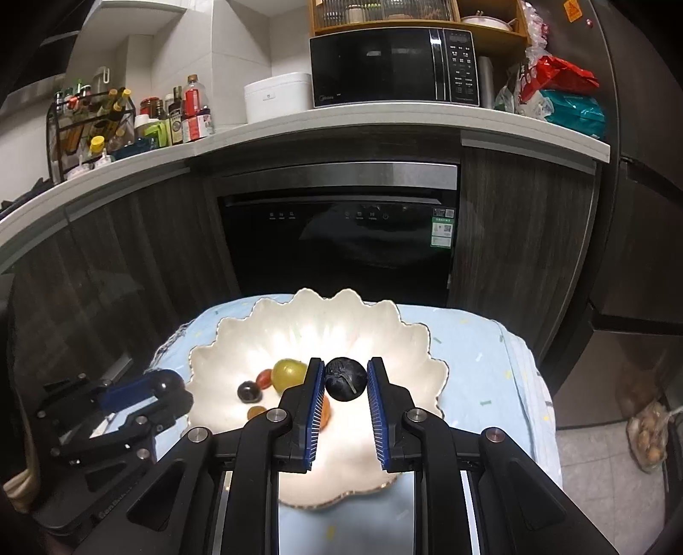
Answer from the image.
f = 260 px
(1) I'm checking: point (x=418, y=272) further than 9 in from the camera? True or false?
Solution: true
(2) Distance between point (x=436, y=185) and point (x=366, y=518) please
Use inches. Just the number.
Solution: 20.0
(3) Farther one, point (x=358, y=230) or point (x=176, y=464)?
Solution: point (x=358, y=230)
